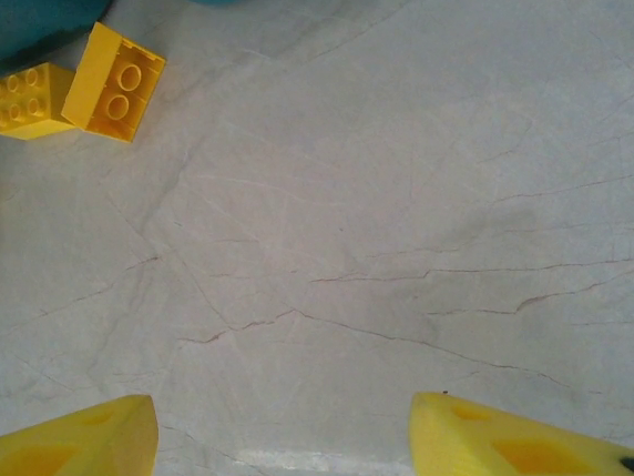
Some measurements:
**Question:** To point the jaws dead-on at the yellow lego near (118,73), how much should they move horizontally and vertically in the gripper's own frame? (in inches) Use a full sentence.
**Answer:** The alignment correction needed for the yellow lego near (118,73) in the end effector's frame is 3.0 inches left and 2.3 inches up.

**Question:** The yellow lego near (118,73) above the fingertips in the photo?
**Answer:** Yes.

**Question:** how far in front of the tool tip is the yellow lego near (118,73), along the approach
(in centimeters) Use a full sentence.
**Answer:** The remaining forward travel before the fingers are even with the yellow lego near (118,73) is 15.5 centimeters.

